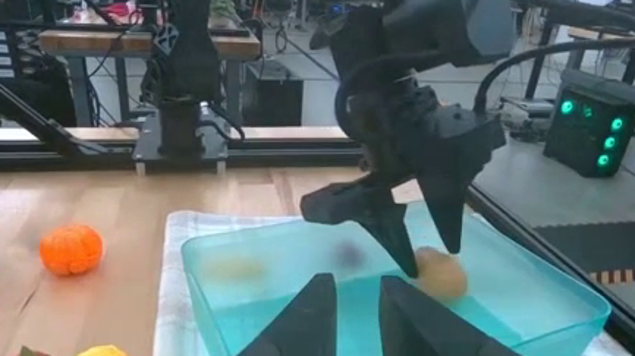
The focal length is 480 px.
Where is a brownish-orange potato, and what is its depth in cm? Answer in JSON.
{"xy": [442, 282], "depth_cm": 40.0}
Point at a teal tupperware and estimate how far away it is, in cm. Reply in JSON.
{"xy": [525, 303], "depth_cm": 38.8}
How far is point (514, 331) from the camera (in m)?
0.393
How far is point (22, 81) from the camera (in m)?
1.753
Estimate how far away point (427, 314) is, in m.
0.085
